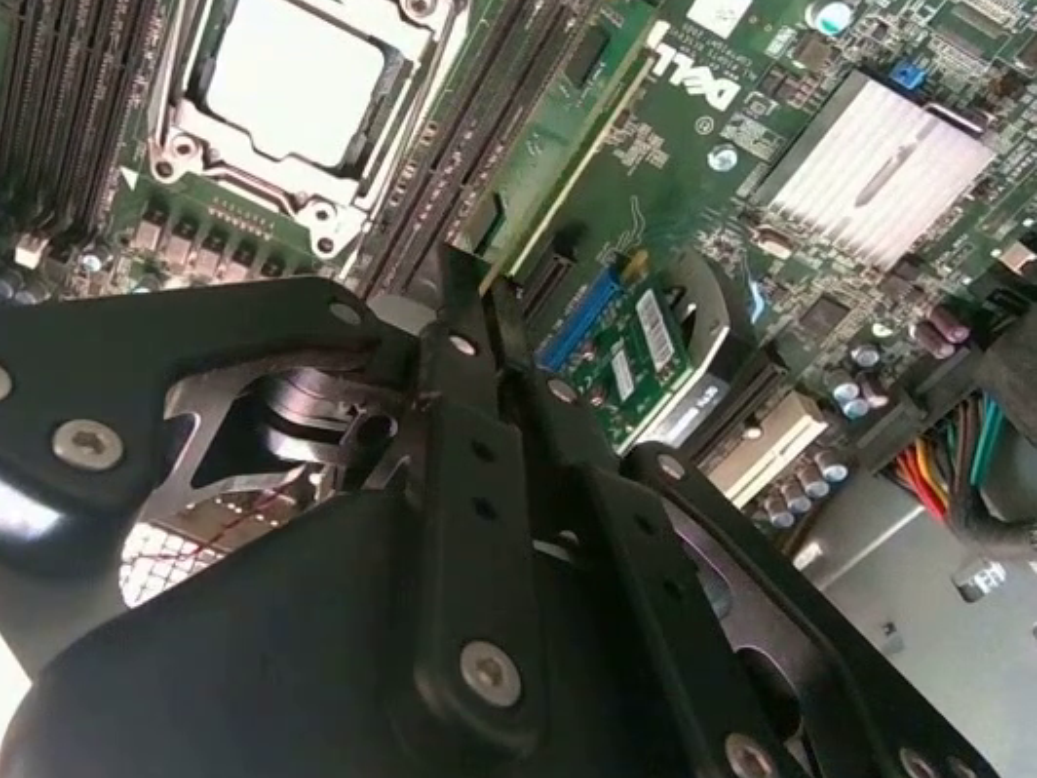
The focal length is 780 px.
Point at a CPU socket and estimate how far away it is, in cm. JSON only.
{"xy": [287, 67], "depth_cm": 21.6}
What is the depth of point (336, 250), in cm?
25.3
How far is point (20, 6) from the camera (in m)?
0.219
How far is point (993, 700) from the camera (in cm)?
20.7
